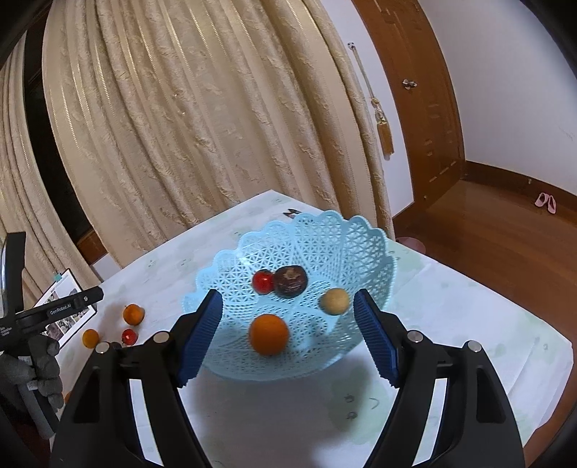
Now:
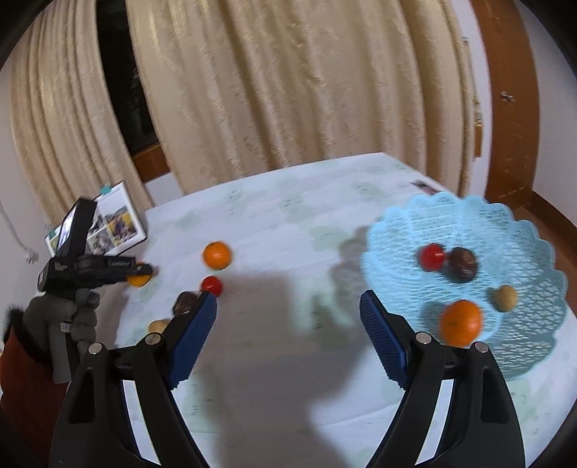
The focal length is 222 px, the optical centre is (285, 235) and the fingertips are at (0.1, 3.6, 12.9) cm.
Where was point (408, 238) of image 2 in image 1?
[244, 271]
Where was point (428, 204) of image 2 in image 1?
[259, 237]
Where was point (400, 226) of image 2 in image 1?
[233, 264]
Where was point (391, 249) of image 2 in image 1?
[225, 284]
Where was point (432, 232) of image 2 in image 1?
[270, 259]
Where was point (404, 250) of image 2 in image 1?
[240, 281]
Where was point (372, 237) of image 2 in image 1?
[197, 281]
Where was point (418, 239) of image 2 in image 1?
[255, 269]
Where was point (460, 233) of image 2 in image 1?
[298, 251]
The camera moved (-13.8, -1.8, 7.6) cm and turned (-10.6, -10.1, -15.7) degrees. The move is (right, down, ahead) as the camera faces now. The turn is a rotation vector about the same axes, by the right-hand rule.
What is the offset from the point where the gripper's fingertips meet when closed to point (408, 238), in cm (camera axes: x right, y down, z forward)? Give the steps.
Match in image 1: (244, 271)
Lens distortion: too large to triangulate
Depth by eye ≈ 21.0 cm
Right of the camera ≈ 13.0 cm
Down from the camera ≈ 0.3 cm
Offset = (right, down, depth) - fingertips = (13.0, 0.3, 21.0) - (0.1, 3.6, 12.9) = (12.9, -3.3, 8.1) cm
Between the fingers? no
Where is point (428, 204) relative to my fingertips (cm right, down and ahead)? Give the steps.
Match in image 1: (259, 237)
Lens distortion: too large to triangulate
Depth by eye ≈ 21.0 cm
Right of the camera ≈ 16.0 cm
Down from the camera ≈ -3.5 cm
Offset = (right, down, depth) - fingertips = (16.0, -3.5, 21.0) - (0.1, 3.6, 12.9) = (15.9, -7.1, 8.1) cm
Between the fingers? no
